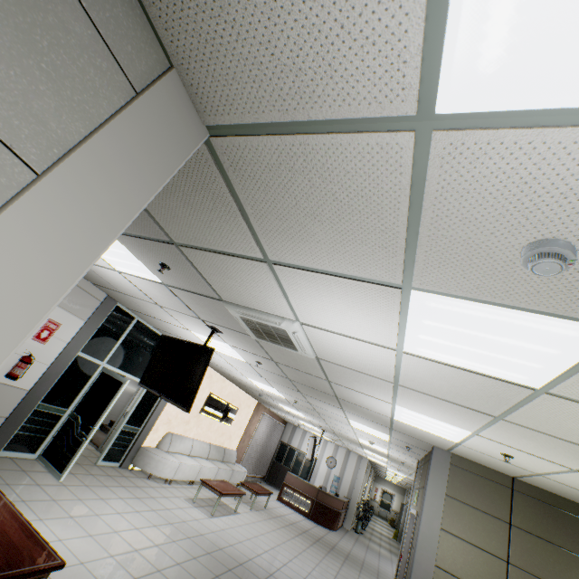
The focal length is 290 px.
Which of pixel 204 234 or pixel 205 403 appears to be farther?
pixel 205 403

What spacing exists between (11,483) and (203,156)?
6.18 meters

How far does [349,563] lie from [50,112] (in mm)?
12408

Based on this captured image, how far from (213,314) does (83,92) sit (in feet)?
10.9

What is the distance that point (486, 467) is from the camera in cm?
504

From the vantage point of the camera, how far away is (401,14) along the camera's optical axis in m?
0.78

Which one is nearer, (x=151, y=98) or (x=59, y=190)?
(x=59, y=190)

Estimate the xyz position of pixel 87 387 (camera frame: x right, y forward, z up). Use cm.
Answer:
(-443, 635, -215)

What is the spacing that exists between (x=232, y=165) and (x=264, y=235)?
527 mm

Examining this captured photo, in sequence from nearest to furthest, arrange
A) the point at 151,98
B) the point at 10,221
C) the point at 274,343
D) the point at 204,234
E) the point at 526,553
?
the point at 10,221 < the point at 151,98 < the point at 204,234 < the point at 274,343 < the point at 526,553

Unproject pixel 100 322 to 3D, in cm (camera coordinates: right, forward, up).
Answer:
(-410, 629, -72)

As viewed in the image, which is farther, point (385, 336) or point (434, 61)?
point (385, 336)

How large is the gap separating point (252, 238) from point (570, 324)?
1.84m

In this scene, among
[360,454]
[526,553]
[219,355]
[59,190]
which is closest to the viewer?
[59,190]

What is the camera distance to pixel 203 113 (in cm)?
131

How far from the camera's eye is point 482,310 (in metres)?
1.66

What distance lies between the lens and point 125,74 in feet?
3.46

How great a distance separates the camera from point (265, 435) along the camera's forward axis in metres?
15.0

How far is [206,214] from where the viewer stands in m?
2.01

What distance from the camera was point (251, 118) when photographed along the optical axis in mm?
1233

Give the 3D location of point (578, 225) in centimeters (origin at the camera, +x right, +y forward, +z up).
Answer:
(105, 105, 23)

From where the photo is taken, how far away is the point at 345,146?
3.82 feet

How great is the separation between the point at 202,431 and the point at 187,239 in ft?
32.3
